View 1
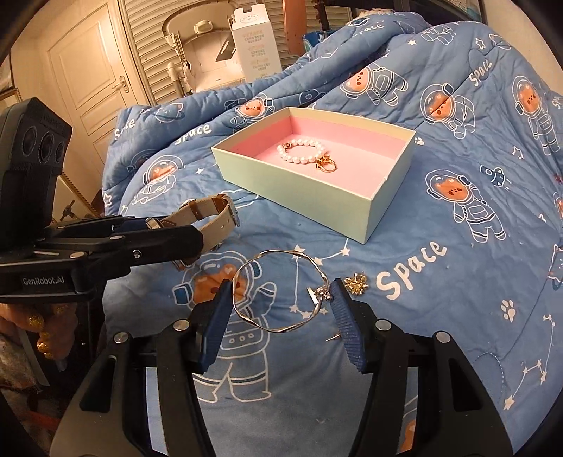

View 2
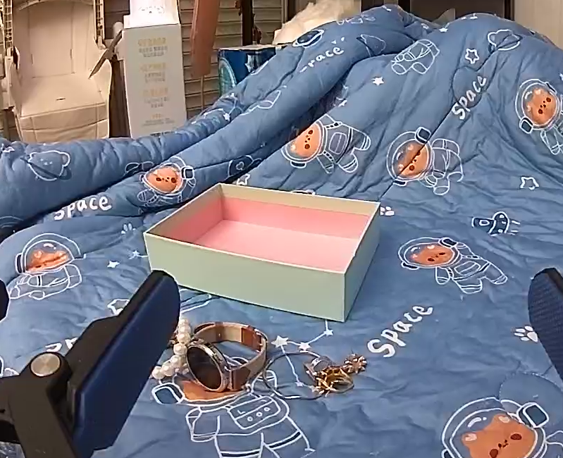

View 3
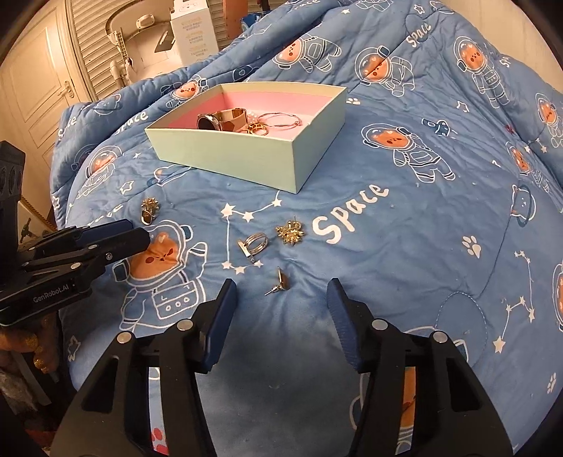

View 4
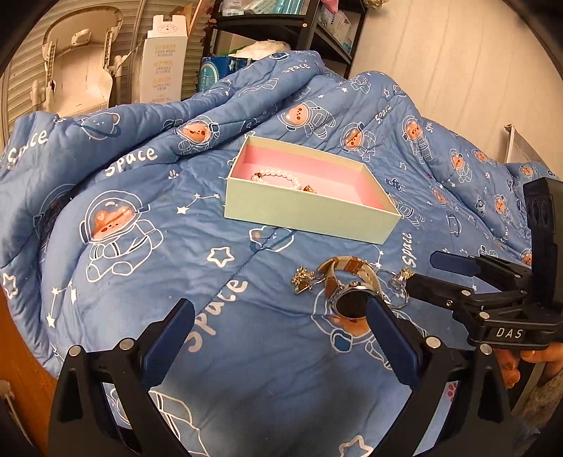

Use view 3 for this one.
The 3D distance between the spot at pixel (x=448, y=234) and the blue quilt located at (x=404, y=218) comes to 0.04 m.
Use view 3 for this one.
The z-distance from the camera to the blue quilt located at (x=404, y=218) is 0.14 m.
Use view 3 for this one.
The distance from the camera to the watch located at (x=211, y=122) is 0.21 m.
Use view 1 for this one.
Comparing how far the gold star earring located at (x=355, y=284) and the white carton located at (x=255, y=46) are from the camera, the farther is the white carton.
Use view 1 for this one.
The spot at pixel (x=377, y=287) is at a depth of 0.14 m.
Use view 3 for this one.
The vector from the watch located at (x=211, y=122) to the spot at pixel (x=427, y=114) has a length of 0.31 m.
